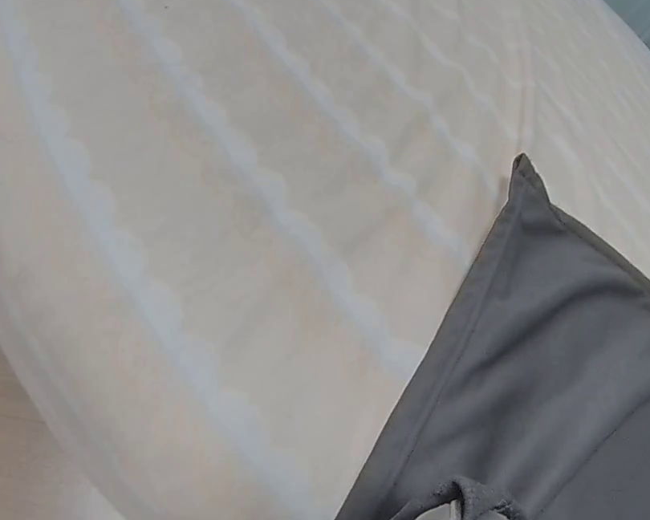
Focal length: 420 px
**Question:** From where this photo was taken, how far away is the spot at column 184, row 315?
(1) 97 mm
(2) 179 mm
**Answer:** (2)

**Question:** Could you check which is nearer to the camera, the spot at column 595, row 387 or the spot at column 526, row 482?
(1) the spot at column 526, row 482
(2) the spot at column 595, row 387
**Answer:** (1)

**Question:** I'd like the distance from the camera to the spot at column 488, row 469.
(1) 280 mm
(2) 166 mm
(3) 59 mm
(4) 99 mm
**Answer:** (2)

